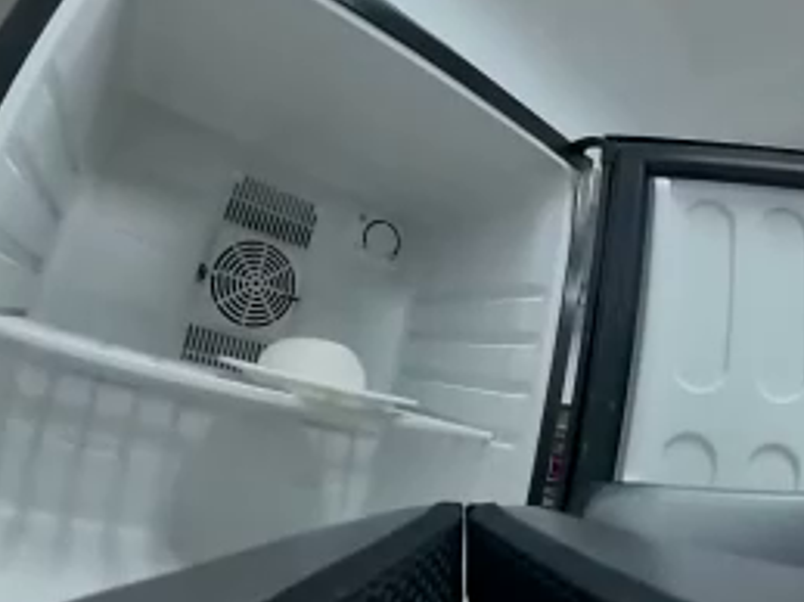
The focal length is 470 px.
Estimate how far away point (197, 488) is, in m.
0.37
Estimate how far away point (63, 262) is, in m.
0.32
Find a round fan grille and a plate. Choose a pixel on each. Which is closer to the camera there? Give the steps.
Round fan grille: pixel (249, 280), depth ≈ 41.4 cm
Plate: pixel (311, 389), depth ≈ 29.2 cm
Depths: 29.2 < 41.4
Closer to the camera: plate
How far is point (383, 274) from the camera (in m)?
0.51
